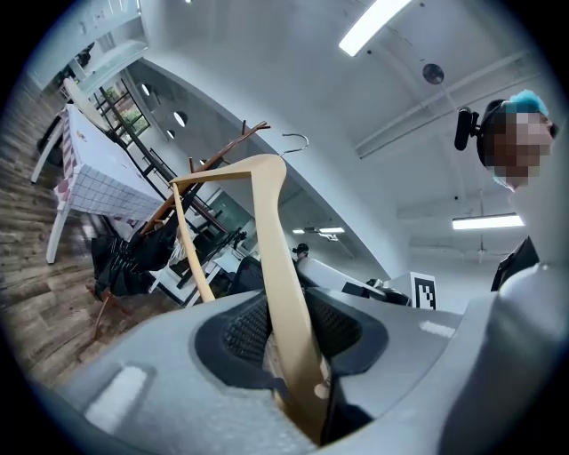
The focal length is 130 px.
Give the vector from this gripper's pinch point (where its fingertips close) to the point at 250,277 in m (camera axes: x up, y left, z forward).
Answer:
(-0.318, 0.267, 0.786)

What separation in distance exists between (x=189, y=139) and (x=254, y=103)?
552.3 cm

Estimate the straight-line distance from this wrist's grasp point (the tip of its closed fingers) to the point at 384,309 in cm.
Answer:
7.0

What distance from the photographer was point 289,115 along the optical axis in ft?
5.935

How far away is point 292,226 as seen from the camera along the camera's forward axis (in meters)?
6.282

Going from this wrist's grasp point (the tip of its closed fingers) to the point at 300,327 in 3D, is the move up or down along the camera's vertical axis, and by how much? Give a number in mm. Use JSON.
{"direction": "down", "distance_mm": 21}

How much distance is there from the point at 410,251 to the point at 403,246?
452mm

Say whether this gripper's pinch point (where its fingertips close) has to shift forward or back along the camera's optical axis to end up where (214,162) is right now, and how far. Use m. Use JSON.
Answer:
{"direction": "forward", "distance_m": 0.549}

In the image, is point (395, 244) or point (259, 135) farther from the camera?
point (395, 244)

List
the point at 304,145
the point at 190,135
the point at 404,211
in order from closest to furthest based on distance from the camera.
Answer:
the point at 304,145
the point at 404,211
the point at 190,135

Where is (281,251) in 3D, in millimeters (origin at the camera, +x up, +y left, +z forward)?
(-22, 5, 111)

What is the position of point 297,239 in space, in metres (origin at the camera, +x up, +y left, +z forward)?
(-0.675, -0.503, 6.331)

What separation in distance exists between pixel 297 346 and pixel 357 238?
2.295 meters

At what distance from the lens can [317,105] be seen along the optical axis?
6.336 ft

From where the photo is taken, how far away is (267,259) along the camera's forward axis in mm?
109

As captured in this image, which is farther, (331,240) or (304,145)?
(331,240)

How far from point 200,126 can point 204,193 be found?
3032 mm

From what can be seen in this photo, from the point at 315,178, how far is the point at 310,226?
3868mm

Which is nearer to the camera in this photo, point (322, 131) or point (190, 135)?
point (322, 131)

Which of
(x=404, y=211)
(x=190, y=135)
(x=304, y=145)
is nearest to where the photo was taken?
(x=304, y=145)

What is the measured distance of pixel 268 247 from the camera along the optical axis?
0.113 m

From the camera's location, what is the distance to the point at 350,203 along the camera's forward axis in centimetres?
203.4

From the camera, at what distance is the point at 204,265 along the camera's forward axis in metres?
1.260

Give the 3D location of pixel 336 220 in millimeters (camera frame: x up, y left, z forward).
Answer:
(71, -783, 2040)

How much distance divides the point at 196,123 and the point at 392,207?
725.8 cm

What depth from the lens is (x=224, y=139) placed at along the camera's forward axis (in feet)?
14.657

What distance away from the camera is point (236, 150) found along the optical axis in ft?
15.846
